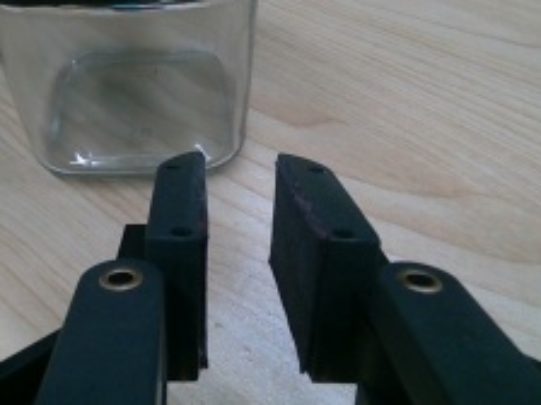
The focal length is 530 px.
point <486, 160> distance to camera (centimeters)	18.8
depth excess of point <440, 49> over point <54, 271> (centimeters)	8.2
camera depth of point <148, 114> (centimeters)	14.7
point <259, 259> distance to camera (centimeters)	15.4
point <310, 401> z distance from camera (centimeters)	13.1
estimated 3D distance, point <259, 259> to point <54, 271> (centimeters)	5.9
